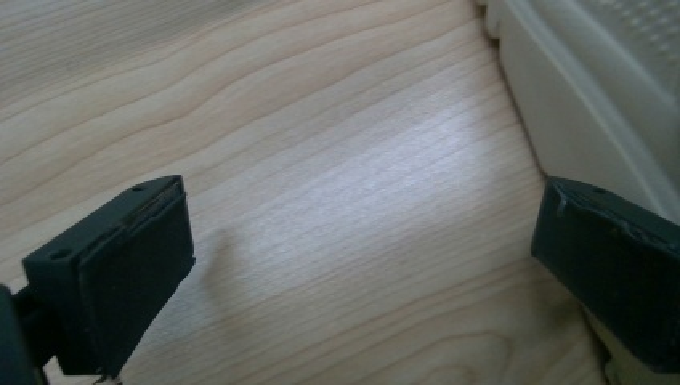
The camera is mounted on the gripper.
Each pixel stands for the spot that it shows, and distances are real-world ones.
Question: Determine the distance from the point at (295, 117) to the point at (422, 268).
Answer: Roughly 2.6in.

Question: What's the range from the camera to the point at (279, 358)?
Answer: About 3.7in.

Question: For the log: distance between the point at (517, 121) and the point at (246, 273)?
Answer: 4.1in

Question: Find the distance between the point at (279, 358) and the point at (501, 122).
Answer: roughly 4.1in

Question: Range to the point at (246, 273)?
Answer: That's 4.0in.

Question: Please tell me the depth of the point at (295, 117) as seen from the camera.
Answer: 4.8in, roughly.

